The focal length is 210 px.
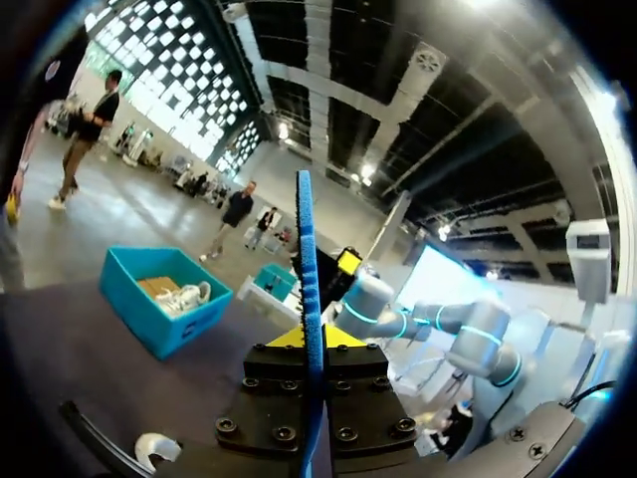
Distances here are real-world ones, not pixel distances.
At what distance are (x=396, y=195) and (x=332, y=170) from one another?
278.3cm

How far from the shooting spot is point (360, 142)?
670.2 centimetres

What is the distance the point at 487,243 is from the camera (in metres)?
5.838

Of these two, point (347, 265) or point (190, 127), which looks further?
point (190, 127)

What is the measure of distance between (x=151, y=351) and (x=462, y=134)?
620.4 centimetres

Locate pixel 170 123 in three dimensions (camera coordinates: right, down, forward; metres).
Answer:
(-5.306, -4.360, 5.344)

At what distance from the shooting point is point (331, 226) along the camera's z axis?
795.5 cm

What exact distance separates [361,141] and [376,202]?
2.506 meters

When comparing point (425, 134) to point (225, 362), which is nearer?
point (225, 362)

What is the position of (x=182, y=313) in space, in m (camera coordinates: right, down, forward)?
(-0.374, 0.193, 0.479)

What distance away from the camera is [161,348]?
0.343 m

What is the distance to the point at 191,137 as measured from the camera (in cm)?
657.0

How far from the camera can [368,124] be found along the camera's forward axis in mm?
5710

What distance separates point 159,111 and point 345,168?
769.3cm

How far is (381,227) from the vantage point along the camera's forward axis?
7.864 meters

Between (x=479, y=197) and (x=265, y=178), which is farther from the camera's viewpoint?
(x=265, y=178)

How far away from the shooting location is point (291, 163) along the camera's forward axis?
8.244 meters

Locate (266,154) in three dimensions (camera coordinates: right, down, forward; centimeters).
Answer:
(-213.4, -377.2, 819.4)

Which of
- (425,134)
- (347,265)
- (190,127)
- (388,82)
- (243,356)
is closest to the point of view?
(347,265)

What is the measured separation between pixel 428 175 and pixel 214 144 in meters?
8.439

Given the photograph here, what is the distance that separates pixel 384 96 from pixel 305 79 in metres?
2.480

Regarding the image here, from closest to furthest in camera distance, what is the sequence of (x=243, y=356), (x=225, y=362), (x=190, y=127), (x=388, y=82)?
1. (x=225, y=362)
2. (x=243, y=356)
3. (x=388, y=82)
4. (x=190, y=127)

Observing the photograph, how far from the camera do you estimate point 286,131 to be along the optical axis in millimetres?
8237
